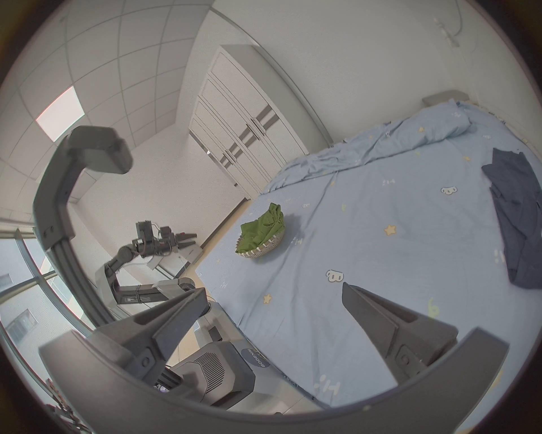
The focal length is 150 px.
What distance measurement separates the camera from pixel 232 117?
156.2 cm

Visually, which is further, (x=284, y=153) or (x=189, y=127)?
(x=189, y=127)

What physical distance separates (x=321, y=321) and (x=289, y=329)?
0.09 meters

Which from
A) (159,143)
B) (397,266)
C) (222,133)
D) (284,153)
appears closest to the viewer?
(397,266)

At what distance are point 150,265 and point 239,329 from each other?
126.73 inches

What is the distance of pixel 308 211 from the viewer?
26.77 inches

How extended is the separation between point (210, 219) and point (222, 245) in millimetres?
2703

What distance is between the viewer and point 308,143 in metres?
1.44

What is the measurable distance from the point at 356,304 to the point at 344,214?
1.618 ft

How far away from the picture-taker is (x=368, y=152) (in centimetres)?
64.0

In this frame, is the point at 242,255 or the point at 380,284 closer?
the point at 380,284

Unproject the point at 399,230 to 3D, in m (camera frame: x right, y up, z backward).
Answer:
(0.343, -0.035, -0.310)

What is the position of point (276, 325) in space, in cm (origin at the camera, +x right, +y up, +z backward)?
(1.8, -29.4, -34.3)

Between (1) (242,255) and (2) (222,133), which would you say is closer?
(1) (242,255)

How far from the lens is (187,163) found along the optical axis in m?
3.24

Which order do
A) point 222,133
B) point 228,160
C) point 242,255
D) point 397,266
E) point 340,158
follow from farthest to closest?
point 228,160, point 222,133, point 340,158, point 242,255, point 397,266

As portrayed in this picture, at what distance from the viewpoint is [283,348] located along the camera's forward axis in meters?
0.28

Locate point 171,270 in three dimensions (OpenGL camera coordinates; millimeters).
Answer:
(-2285, -1227, -2874)

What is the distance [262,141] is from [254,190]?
1002 millimetres

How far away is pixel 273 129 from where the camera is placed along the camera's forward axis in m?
1.44

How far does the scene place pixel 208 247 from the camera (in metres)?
3.36

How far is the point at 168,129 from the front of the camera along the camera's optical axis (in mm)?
2952

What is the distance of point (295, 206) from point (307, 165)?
41.0 cm
